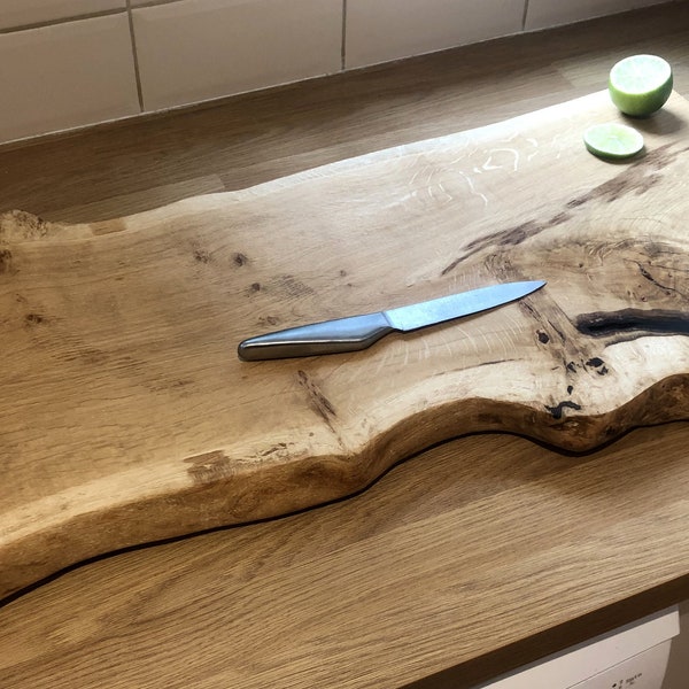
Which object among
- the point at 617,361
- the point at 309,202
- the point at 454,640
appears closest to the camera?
the point at 454,640

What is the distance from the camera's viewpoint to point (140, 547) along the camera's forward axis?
2.24 ft

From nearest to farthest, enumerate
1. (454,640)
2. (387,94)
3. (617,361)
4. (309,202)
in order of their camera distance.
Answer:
(454,640) < (617,361) < (309,202) < (387,94)

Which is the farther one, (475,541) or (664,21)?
(664,21)

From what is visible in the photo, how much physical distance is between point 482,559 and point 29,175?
65cm

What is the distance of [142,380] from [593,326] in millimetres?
366

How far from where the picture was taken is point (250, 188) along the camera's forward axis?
0.90 meters

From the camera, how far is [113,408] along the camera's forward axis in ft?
2.32

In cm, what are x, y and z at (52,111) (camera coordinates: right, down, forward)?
(-32, -26, 106)

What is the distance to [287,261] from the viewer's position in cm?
84

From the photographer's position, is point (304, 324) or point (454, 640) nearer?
point (454, 640)

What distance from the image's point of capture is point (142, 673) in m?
0.61

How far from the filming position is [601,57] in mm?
1225

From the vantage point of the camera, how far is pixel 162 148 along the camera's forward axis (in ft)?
3.49

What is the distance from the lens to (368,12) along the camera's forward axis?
3.75ft

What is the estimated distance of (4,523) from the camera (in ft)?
2.06

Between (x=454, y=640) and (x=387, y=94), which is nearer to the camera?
(x=454, y=640)

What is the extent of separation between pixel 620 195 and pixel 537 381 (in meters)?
0.27

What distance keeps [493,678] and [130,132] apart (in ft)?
2.37

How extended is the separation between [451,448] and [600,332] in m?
0.16

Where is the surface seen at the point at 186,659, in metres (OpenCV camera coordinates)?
(-0.10, 0.20, 0.62)

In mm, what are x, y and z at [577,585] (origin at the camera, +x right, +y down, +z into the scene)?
(161, 167, 660)

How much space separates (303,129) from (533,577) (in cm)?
62
